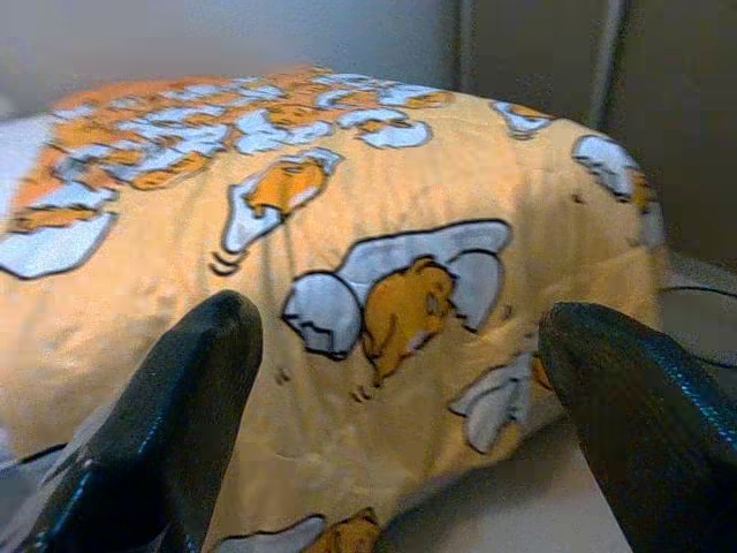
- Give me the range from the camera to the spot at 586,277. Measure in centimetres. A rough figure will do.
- Its depth is about 70 centimetres.
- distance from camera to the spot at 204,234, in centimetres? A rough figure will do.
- Close to 52 centimetres.
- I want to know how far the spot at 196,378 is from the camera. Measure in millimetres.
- That's 67 millimetres.
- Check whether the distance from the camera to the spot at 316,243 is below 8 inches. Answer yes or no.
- No.
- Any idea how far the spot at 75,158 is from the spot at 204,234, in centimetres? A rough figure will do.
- 45 centimetres
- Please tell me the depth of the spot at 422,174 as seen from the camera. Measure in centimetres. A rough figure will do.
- About 62 centimetres from the camera.
